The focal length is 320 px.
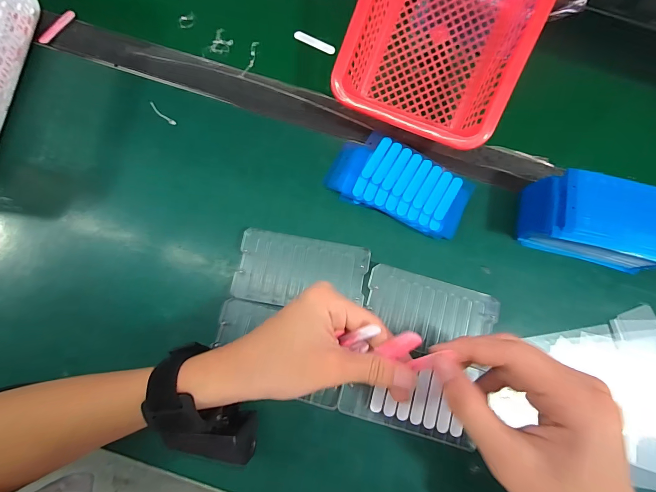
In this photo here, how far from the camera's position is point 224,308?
290mm

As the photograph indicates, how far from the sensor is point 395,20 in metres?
0.332

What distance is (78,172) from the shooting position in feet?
1.085

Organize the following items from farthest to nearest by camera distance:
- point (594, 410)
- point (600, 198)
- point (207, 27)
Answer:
1. point (207, 27)
2. point (600, 198)
3. point (594, 410)

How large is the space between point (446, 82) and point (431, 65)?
0.93 inches

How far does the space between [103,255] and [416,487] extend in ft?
1.141

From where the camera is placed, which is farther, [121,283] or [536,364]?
[121,283]

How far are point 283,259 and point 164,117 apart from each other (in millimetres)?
198

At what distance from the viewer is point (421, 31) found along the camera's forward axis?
1.088 ft

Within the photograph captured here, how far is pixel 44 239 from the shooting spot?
0.308 meters

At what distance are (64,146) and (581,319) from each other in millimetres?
548

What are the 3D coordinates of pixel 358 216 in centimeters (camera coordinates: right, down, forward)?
(3.0, -3.0, 31.8)

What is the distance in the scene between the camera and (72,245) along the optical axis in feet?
0.999

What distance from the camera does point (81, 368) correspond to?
0.281m

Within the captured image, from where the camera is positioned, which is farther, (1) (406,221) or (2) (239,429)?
(1) (406,221)

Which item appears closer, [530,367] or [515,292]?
[530,367]

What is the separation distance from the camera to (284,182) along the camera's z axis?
32.5cm

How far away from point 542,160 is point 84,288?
476 millimetres

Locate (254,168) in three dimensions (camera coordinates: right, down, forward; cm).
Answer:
(-7.5, -8.0, 32.9)

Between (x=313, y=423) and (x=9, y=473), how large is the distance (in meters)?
0.216

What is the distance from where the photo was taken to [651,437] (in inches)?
11.29

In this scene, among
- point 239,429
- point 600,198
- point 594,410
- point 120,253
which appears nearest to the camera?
point 594,410

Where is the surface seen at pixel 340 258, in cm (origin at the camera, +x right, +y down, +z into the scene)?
(1.1, 1.2, 30.2)
